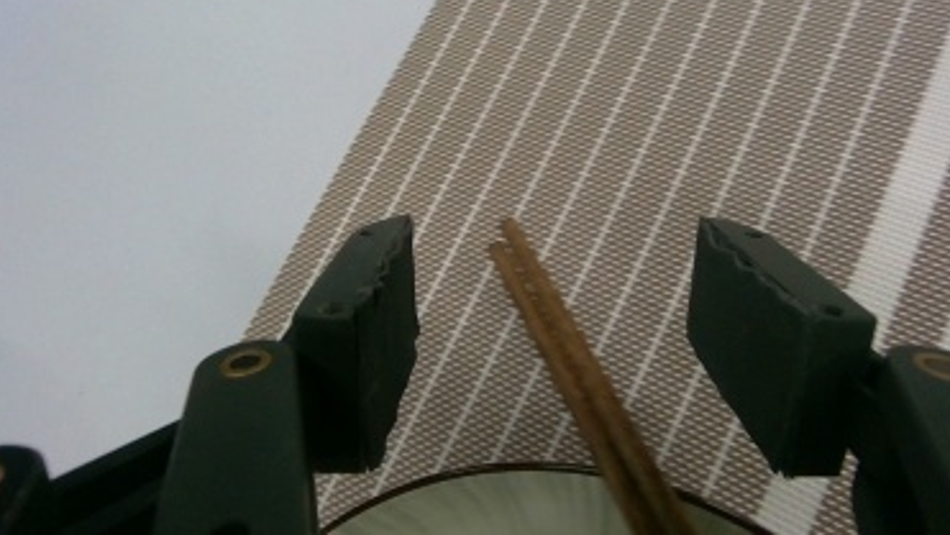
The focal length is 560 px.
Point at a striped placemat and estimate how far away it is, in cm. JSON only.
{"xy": [764, 75], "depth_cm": 16.3}
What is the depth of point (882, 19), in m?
0.160
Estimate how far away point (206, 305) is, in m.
0.182
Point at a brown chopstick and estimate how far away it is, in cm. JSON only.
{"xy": [664, 505], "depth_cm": 11.2}
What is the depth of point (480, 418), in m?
0.153
